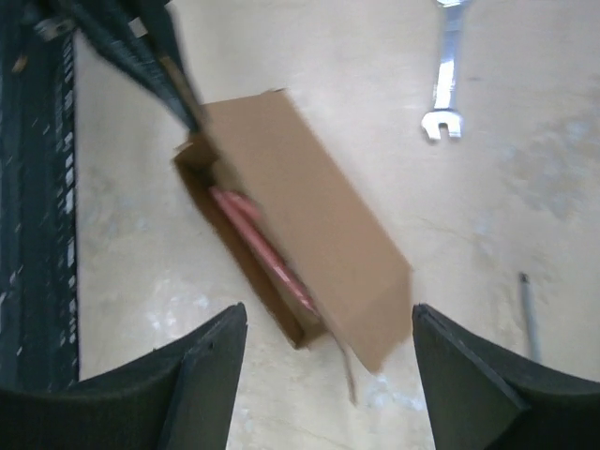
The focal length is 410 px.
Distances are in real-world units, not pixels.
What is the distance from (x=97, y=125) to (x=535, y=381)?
402 mm

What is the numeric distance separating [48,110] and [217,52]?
0.158m

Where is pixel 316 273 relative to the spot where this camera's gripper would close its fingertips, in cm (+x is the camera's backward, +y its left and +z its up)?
(-10.7, 0.1, -0.2)

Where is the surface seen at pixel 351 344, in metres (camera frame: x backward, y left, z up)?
(-0.247, -0.032, -0.073)

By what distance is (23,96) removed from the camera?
382 millimetres

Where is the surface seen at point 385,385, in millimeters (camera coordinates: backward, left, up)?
(-340, -73, -137)

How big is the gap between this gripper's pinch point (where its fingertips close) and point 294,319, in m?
0.196

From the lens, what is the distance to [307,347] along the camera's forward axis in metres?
0.322

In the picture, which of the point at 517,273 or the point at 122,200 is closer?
the point at 517,273

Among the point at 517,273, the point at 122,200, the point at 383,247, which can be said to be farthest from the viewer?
the point at 122,200

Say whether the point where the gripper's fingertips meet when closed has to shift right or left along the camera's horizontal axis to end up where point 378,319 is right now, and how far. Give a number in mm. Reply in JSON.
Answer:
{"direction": "right", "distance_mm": 42}

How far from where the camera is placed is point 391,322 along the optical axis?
281 mm

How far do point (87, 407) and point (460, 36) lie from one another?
0.429 metres

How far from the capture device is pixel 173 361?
0.092 metres

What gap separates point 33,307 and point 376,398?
11.72 inches

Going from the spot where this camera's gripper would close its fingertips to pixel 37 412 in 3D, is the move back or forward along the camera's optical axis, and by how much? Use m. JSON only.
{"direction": "back", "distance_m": 0.100}

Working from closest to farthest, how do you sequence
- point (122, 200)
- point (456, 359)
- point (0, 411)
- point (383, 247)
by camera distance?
point (0, 411), point (456, 359), point (383, 247), point (122, 200)

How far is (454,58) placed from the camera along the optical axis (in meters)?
0.379

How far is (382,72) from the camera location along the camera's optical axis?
1.247ft

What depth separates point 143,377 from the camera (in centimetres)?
8.1

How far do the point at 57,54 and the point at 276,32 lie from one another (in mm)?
199

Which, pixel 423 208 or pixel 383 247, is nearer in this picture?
pixel 383 247

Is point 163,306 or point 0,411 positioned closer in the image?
point 0,411

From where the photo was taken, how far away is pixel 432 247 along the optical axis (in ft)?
1.164

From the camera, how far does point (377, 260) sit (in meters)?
0.296

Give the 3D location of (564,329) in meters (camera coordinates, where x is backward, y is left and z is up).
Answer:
(-0.340, -0.236, -0.093)

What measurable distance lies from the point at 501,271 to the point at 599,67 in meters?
0.230
